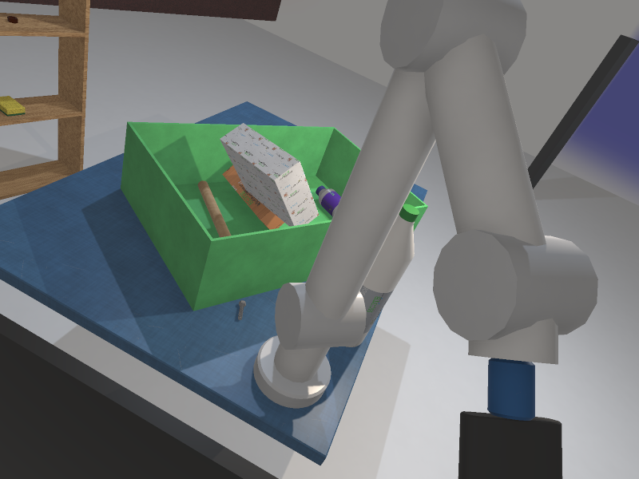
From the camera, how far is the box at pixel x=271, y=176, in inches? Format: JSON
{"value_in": 33.5}
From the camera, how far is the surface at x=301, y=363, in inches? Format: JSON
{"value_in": 27.9}
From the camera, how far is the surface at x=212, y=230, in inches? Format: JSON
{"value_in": 40.4}
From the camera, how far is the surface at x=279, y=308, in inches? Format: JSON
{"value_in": 27.7}
